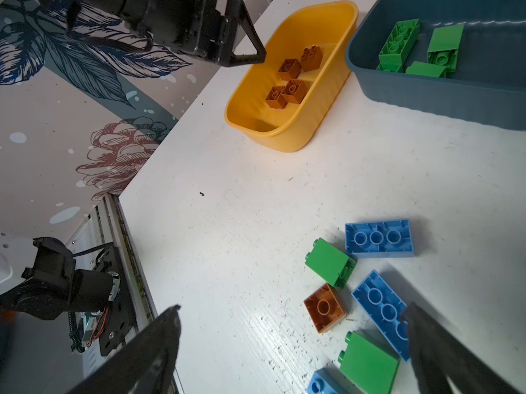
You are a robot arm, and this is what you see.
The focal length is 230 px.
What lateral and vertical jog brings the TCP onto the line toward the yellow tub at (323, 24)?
That's 0.056 m right and 0.147 m up.

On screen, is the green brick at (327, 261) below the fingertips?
No.

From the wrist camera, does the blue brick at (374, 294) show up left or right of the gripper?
Easy: right.

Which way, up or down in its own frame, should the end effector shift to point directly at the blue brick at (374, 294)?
In the gripper's frame, the vertical direction toward the blue brick at (374, 294) is down.

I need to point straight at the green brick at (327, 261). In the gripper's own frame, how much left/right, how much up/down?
Move the gripper 0.037 m right and 0.081 m down.

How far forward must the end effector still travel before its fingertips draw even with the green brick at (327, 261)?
Roughly 0.116 m ahead of the tips.

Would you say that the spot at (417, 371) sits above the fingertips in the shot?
No.

